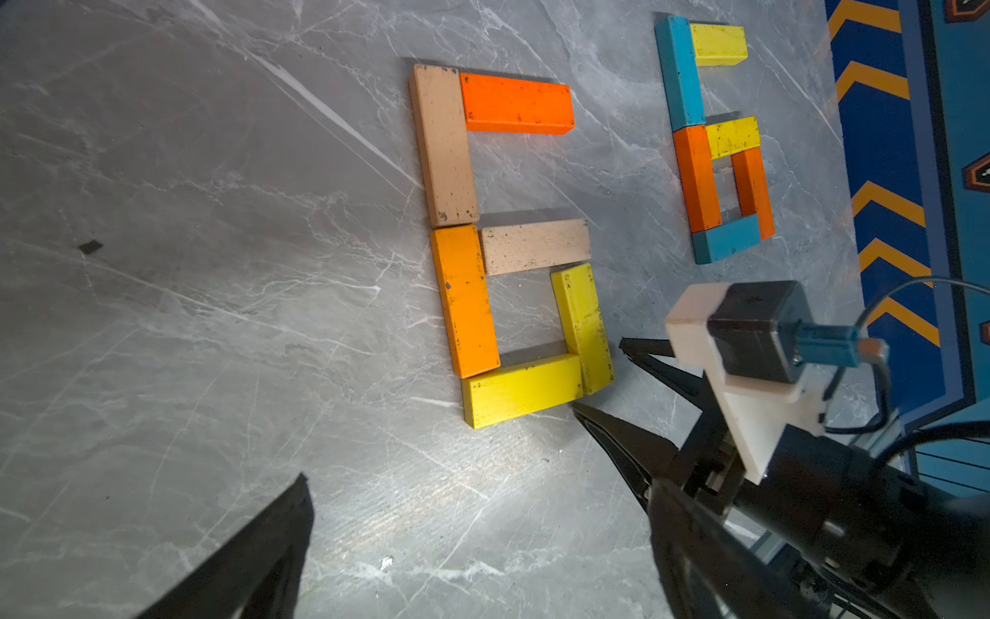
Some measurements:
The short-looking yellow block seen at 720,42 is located 442 mm from the end effector's fingertips.
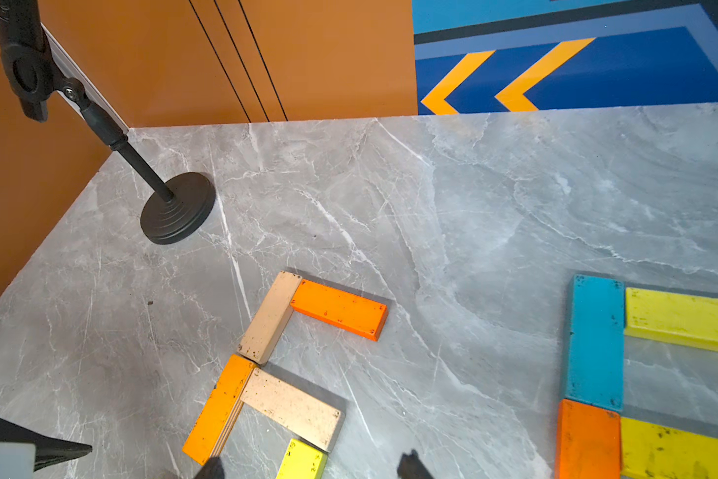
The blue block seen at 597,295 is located 253 mm from the end effector's fingertips.
